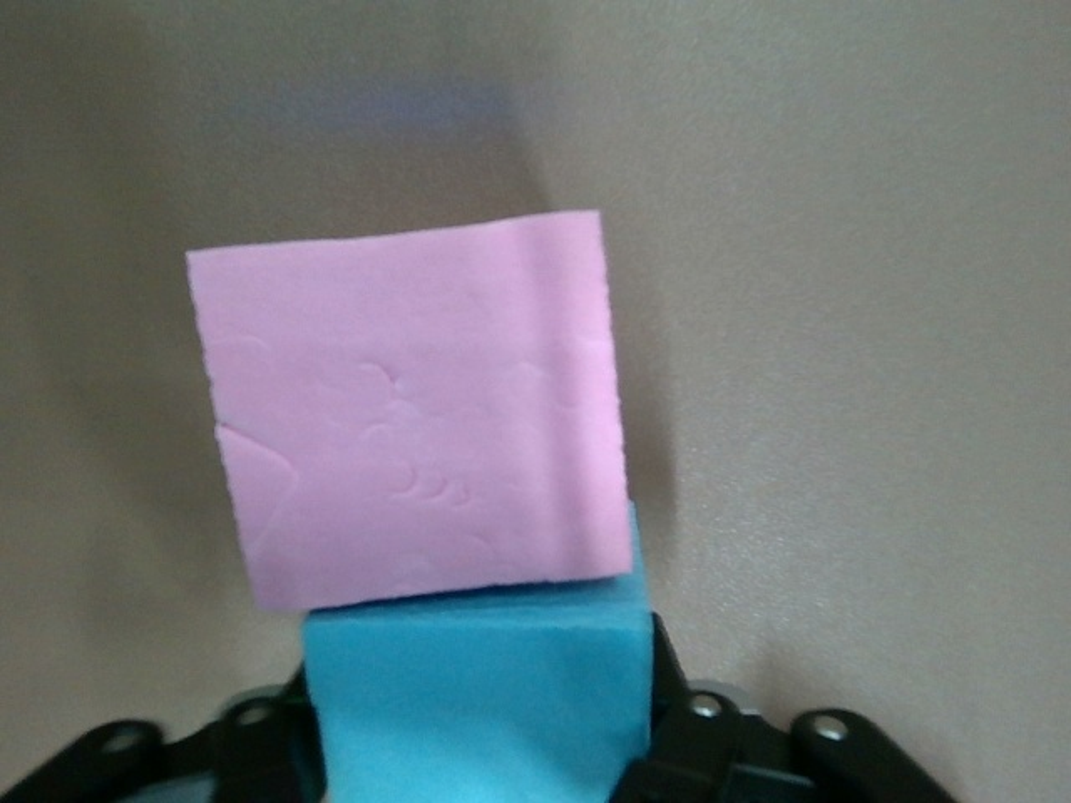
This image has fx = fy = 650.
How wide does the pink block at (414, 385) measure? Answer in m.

The span of the pink block at (414, 385) from edge to edge is 0.063 meters.

